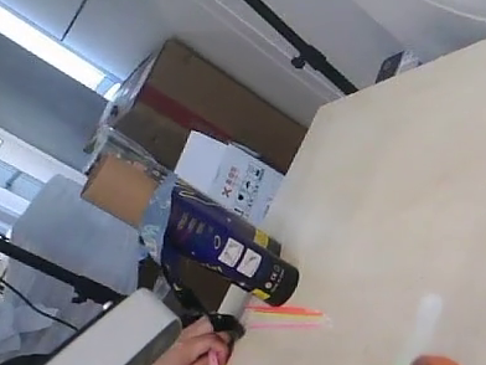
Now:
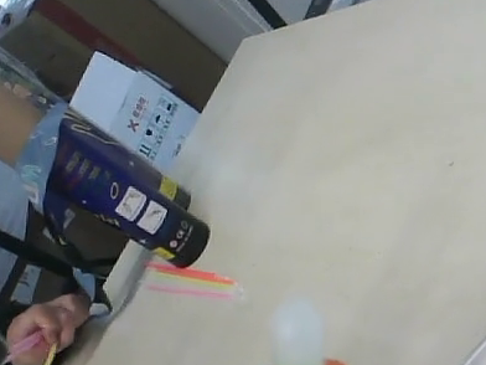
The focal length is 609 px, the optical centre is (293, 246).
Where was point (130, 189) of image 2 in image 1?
[230, 240]
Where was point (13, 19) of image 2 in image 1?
[120, 110]
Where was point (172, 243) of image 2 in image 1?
[268, 285]
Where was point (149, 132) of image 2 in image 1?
[241, 197]
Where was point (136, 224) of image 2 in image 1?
[236, 269]
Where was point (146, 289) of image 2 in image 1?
[247, 328]
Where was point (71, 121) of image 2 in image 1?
[179, 188]
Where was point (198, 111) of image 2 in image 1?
[283, 173]
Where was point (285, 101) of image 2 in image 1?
[359, 154]
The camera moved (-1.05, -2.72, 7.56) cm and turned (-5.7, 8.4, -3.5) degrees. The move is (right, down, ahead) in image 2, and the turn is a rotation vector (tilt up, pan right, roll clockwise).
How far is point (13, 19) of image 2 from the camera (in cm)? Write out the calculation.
Same point in image 1: (120, 110)
Lens distortion: small
With the camera's turn undone = (120, 110) rotated by (5.7, -8.4, 3.5) degrees = (23, 21)
Parallax in x = 23 − 13 = 10 px
Pixels from centre = 23 − 293 = -270 px
Depth = (focal length × move right − pixels from centre × move ahead) / parallax = (609 × (-1.05) − (-270) × 7.56) / 10 = (-639.45 − (-2041.2)) / 10 = 1401.75 / 10 = 140.2 cm
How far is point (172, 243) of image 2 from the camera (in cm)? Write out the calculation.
Same point in image 1: (268, 285)
Lens distortion: small
With the camera's turn undone = (268, 285) rotated by (5.7, -8.4, 3.5) degrees = (177, 220)
Parallax in y = 220 − 243 = -23 px
Pixels from centre = 220 − 246 = -26 px
Depth = (focal length × move down − pixels from centre × move ahead) / parallax = (609 × (-2.72) − (-26) × 7.56) / (-23) = (-1656.48 − (-196.56)) / (-23) = -1459.92 / (-23) = 63.5 cm
